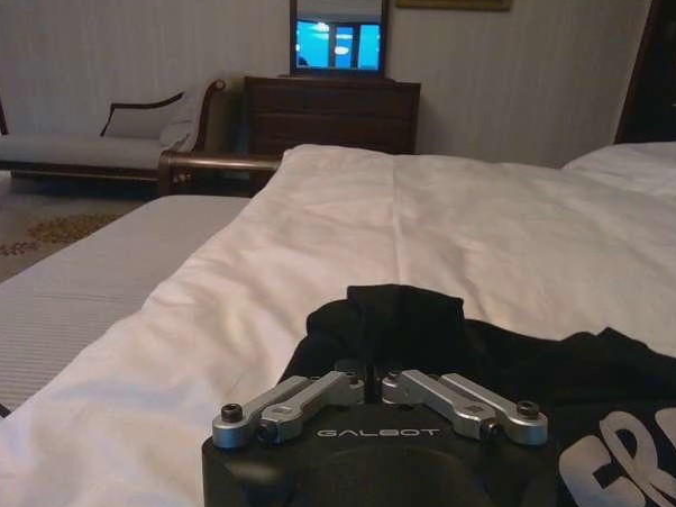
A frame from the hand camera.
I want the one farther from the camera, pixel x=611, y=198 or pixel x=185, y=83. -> pixel x=185, y=83
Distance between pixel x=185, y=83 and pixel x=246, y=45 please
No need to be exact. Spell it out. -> fifty-four centimetres
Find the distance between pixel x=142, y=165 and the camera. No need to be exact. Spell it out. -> two hundred eighty-three centimetres
